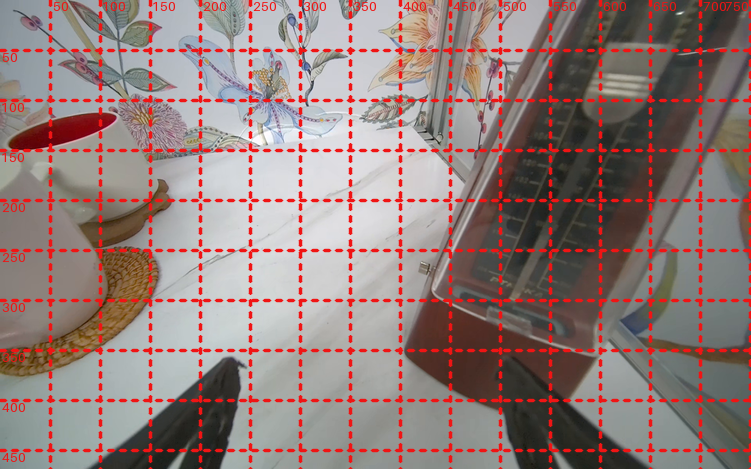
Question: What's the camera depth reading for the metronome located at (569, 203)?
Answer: 4.0 in.

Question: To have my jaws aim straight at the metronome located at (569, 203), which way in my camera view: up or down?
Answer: Up.

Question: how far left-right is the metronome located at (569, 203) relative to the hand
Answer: 3.1 in to the right.

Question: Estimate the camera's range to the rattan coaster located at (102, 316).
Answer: 7.9 in.

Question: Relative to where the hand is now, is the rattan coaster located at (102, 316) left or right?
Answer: Left.

